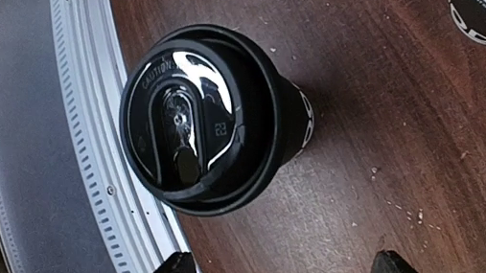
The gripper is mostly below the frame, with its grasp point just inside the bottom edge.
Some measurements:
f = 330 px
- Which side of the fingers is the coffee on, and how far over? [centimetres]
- 3.0 cm to the left
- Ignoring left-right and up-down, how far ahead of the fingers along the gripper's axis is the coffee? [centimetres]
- 5.2 cm
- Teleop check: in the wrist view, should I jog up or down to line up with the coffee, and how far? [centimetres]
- 2.7 cm up
